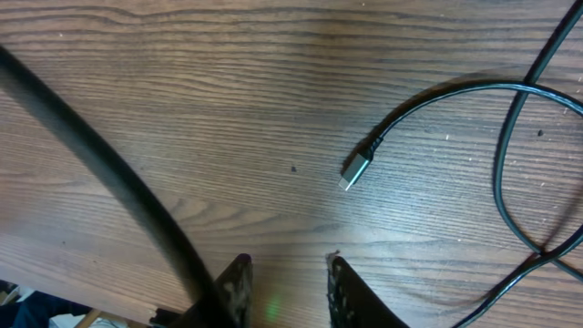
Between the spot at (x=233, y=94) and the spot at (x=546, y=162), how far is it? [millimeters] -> About 189 mm
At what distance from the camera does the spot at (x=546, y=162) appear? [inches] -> About 6.4 in
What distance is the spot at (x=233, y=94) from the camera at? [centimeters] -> About 19.8 cm
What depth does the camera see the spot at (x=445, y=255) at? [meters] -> About 0.214 m
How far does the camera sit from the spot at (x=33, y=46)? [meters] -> About 0.229 m
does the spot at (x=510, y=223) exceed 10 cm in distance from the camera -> Yep
